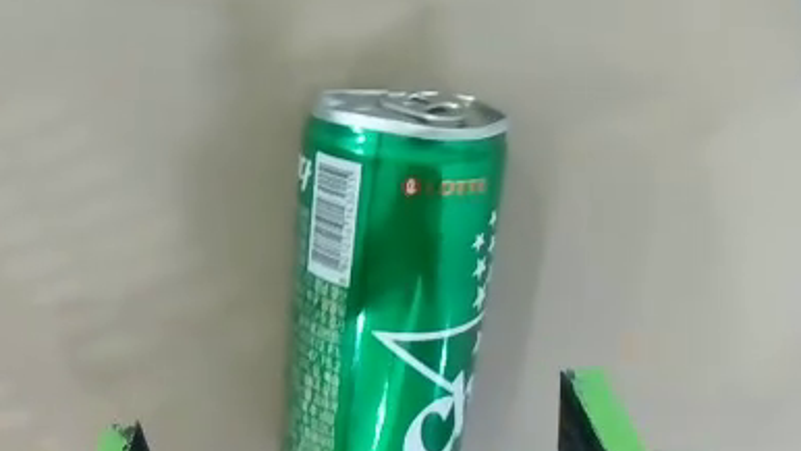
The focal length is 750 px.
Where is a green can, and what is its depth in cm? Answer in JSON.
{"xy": [401, 171], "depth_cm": 16.7}
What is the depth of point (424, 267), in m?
0.173
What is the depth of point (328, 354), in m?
0.183
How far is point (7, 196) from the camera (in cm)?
21.1
